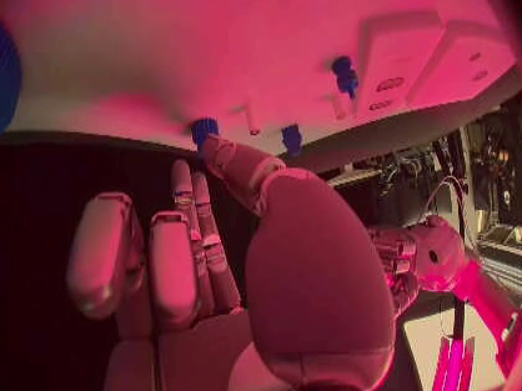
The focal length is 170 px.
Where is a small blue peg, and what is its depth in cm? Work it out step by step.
Location: (202, 130)
Endpoints: (194, 140), (214, 120)
Span in the image = √((214 − 194)² + (140 − 120)²) = 28 px
Actual span ≈ 2.0 cm
Distance = focal length × actual span / span in the image = 170 × 2.0 / 28 = 12.1 cm
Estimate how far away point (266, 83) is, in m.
0.098
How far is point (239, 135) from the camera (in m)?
0.166
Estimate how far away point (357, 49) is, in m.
0.068
